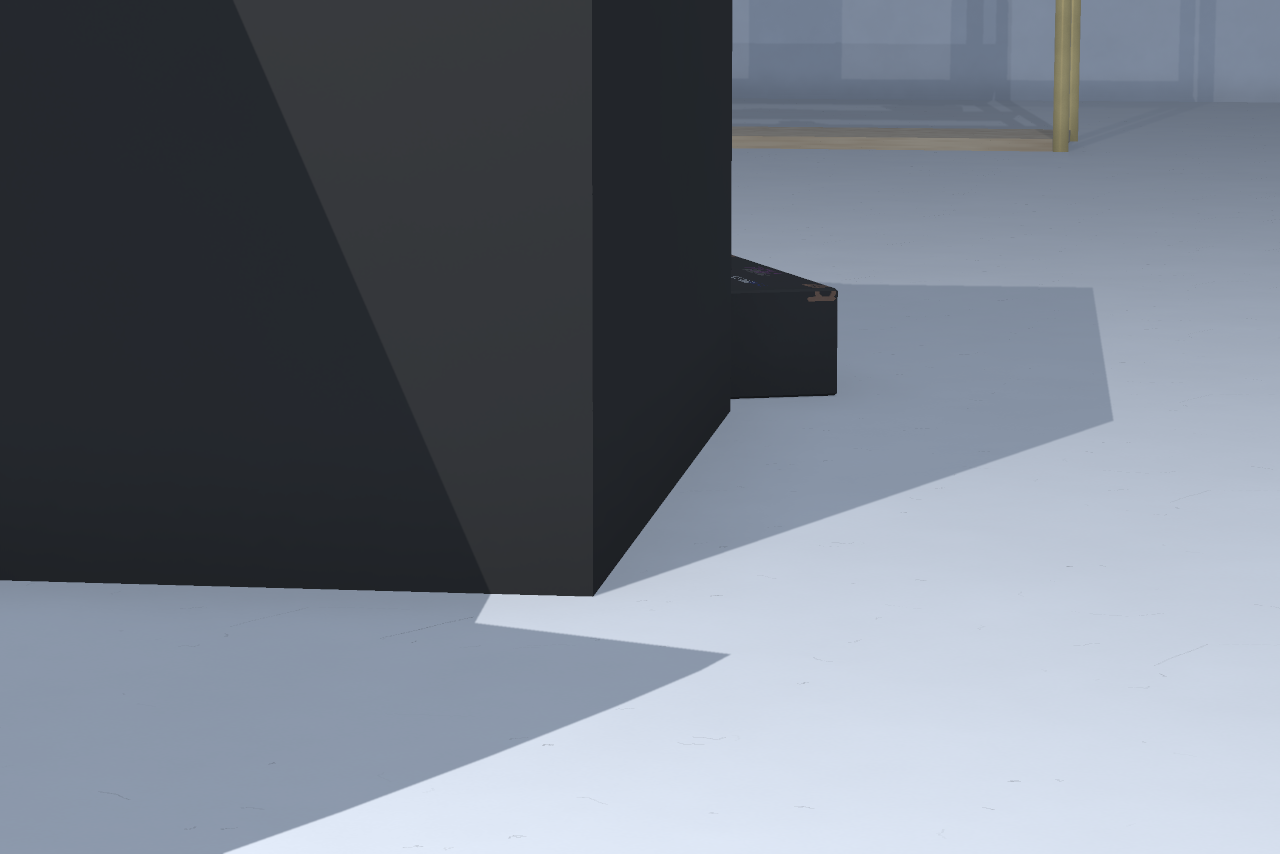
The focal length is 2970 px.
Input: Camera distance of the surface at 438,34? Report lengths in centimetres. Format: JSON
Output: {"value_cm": 65.9}
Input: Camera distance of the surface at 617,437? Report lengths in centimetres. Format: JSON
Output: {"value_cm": 70.8}
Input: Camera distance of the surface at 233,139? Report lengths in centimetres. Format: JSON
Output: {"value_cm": 66.9}
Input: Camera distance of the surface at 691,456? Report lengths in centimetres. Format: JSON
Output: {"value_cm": 86.0}
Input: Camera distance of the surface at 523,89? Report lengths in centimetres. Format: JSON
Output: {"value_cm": 65.9}
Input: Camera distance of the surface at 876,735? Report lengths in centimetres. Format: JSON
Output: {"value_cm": 54.9}
